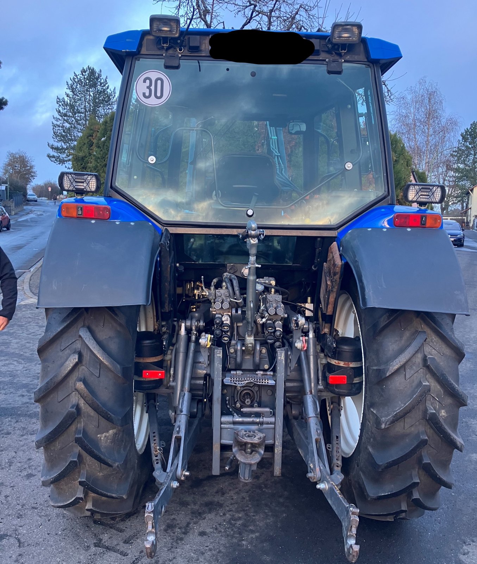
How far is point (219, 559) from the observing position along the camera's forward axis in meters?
2.59

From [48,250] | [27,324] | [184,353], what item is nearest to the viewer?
[48,250]

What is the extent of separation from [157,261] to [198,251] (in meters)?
0.50

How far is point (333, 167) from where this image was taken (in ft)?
10.9

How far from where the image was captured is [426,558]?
8.75ft

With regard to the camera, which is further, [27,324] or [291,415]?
[27,324]

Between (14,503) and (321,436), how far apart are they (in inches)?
77.4

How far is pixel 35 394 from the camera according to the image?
2453 millimetres

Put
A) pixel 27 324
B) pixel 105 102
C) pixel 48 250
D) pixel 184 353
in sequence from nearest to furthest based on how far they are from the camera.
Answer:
1. pixel 48 250
2. pixel 184 353
3. pixel 27 324
4. pixel 105 102

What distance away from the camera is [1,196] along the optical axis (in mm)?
43625

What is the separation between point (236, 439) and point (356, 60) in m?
2.50

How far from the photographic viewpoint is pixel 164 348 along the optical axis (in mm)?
3033

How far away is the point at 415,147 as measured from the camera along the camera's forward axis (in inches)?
1433

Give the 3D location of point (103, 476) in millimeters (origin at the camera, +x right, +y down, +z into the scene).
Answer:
(-666, 959, 2455)

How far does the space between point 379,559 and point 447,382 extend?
1.03 m

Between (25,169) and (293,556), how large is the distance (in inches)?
2859

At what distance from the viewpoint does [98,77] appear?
57625 mm

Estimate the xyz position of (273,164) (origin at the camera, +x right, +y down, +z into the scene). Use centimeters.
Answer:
(23, -78, 328)

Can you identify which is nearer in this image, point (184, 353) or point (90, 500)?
point (90, 500)

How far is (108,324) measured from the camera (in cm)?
250

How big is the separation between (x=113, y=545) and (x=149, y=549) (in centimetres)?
81

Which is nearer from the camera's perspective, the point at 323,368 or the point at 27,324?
the point at 323,368

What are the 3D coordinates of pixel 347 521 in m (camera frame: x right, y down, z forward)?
(0.45, 0.99, 2.06)
